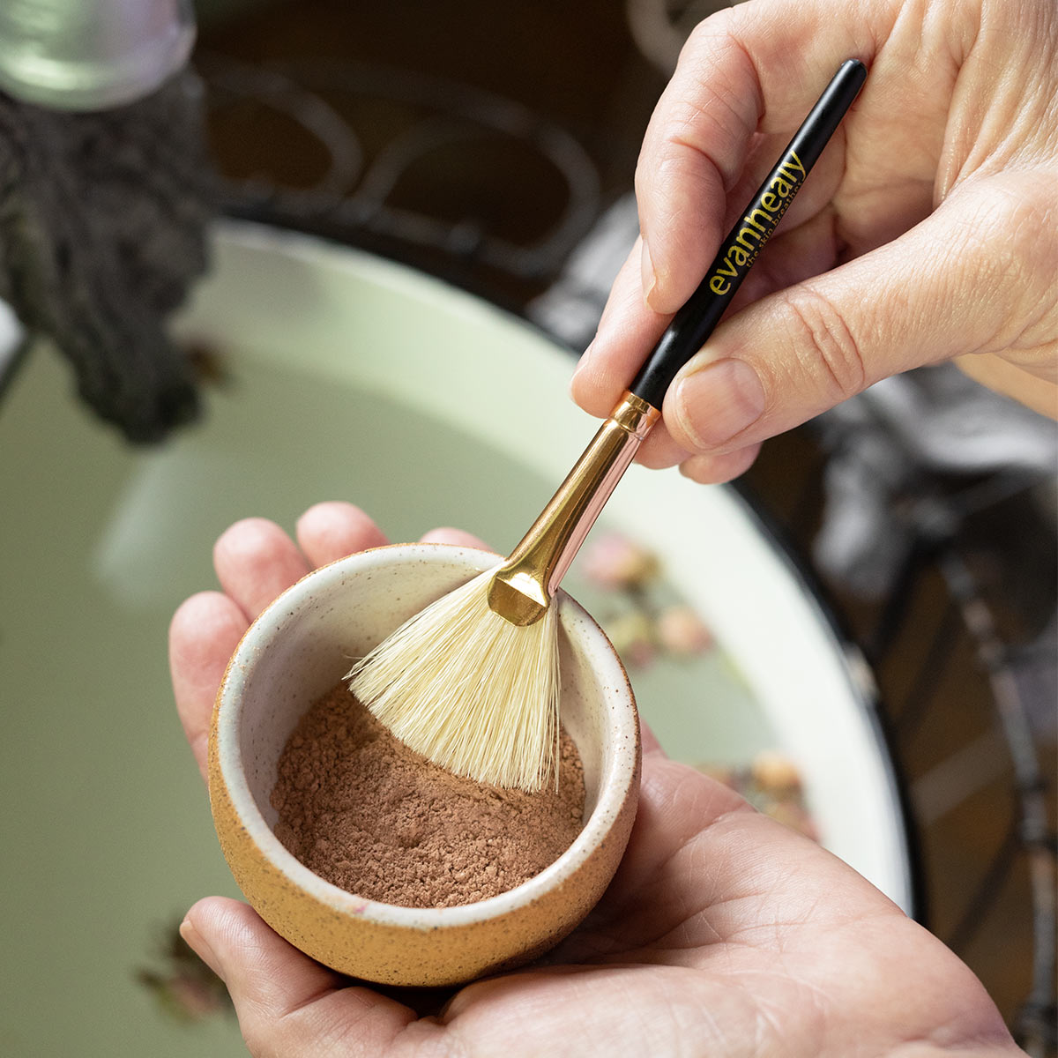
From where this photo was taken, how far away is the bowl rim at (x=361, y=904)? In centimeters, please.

I'd estimate 26.5 cm.

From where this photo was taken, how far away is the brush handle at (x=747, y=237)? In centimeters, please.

I'd estimate 30.2 cm.

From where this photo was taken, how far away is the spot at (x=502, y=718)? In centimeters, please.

I'd estimate 30.3 cm.

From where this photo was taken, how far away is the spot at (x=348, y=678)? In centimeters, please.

I'd estimate 31.3 cm.

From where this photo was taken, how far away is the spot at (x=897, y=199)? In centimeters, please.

I'd estimate 35.8 cm.

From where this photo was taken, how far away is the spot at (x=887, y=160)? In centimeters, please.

I'd estimate 35.0 cm.

